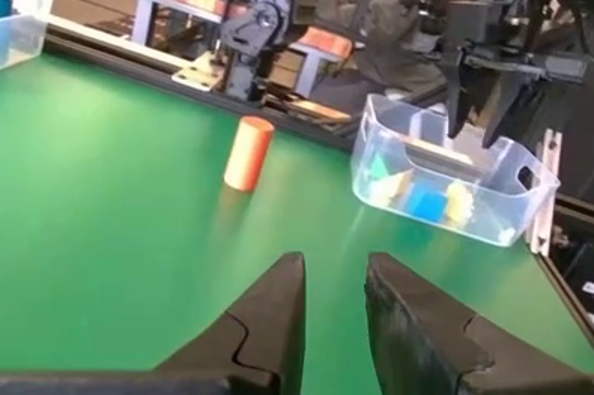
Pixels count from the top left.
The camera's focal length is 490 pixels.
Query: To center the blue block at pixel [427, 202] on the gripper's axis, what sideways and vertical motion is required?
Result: 0.120 m right, 0.120 m down
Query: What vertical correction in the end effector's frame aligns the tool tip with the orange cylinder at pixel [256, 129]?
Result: 0.036 m down
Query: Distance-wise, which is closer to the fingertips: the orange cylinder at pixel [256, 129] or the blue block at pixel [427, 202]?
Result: The orange cylinder
